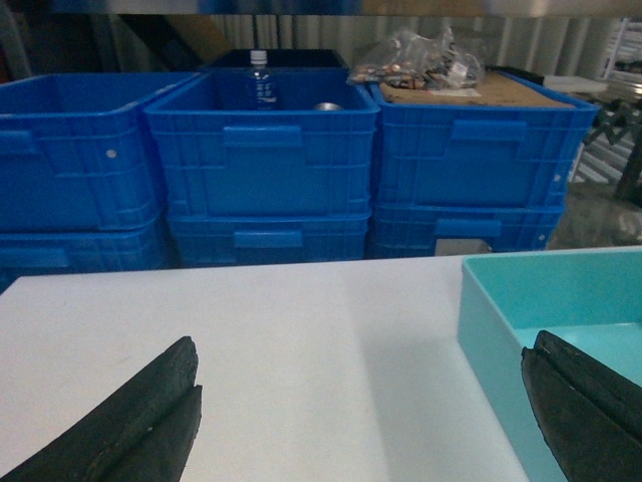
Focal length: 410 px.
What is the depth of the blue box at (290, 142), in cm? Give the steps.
Real size ≈ 29.4 cm
Endpoints: (158, 144), (372, 141)
Apparent size = sqrt((372 - 158)^2 + (144 - 141)^2) = 214 px
Depth = focal length * real size / apparent size = 410 * 29.4 / 214 = 56.3 cm
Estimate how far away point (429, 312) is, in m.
0.50
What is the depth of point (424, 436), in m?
0.35
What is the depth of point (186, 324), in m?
0.49
